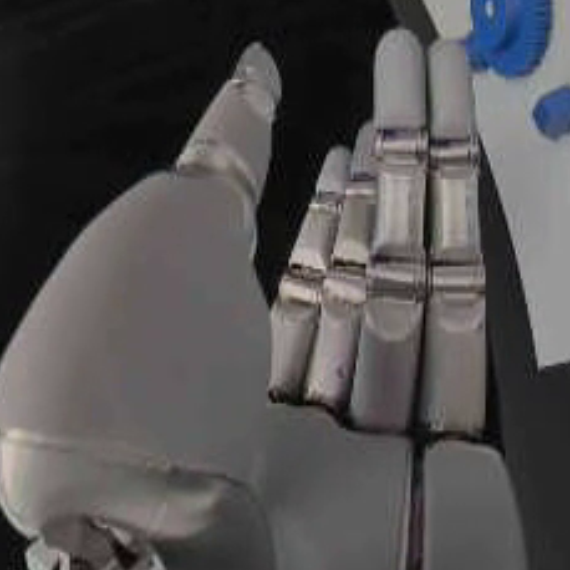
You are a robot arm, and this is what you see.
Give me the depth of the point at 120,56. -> 35.6 inches
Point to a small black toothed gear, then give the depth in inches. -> not in view
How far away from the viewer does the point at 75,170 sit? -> 32.9 inches
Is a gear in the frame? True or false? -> true
